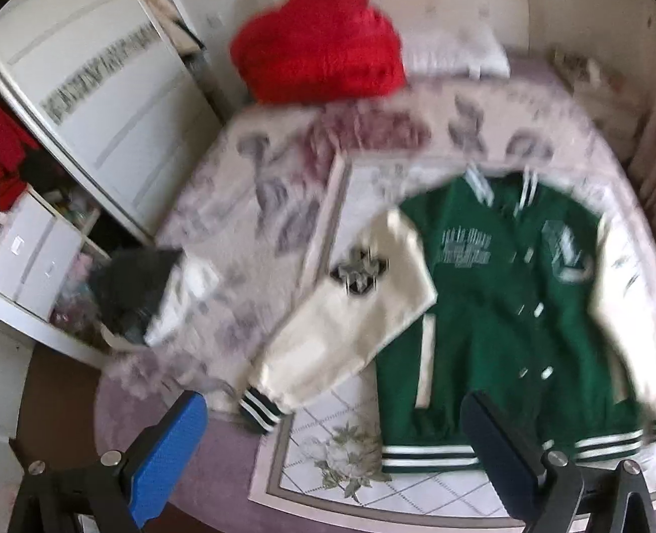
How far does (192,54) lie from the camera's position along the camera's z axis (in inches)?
53.11

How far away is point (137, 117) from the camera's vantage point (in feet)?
3.718

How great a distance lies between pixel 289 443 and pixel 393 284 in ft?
1.076

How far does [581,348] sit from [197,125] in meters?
1.877

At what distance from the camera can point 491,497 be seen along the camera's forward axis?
0.311 metres

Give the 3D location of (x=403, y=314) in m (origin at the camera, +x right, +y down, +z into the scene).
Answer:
(0.124, 0.077, 0.495)

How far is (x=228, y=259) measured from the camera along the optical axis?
69.9cm

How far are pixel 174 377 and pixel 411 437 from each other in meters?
0.482

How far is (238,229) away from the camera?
0.744 metres

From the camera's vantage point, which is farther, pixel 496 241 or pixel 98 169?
pixel 98 169

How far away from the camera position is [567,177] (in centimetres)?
59.1

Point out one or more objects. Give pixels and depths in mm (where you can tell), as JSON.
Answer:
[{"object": "bed", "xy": [240, 313], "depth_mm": 609}, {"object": "dark garment", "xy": [134, 288], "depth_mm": 546}, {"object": "white pillow", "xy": [456, 52], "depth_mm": 937}, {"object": "white wardrobe", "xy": [94, 87]}, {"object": "green jacket", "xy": [496, 323], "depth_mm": 452}]

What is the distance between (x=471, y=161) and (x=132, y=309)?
2.696ft

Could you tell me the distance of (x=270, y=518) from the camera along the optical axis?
1.270 feet

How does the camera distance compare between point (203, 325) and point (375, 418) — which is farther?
point (203, 325)

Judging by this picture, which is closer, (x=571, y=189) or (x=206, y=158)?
(x=571, y=189)

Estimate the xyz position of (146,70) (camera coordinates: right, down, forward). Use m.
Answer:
(-0.882, -0.997, 1.096)

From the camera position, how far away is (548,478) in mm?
56
